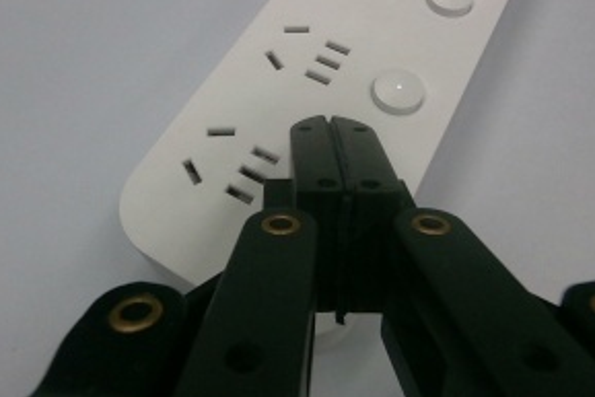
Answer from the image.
Sorting detections by x descending, would the round button at column 398, row 87 come after or before an object sitting exactly at the image centre?
Answer:
Before.
Would turning the camera right reduce the error in centring the round button at column 398, row 87?
Answer:
Yes.
